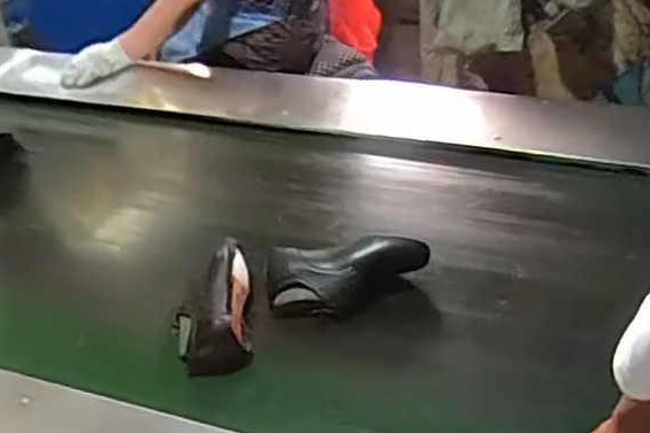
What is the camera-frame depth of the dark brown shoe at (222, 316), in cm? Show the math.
Opposite edges: (226, 240), (226, 375)
Physical size parallel to the image plane ≈ 21.4 cm
Size in pixels = 375 - 240 = 135 px
Focal length ≈ 750 px
Depth = focal length · physical size / size in pixels = 750 · 21.4 / 135 = 118.9 cm
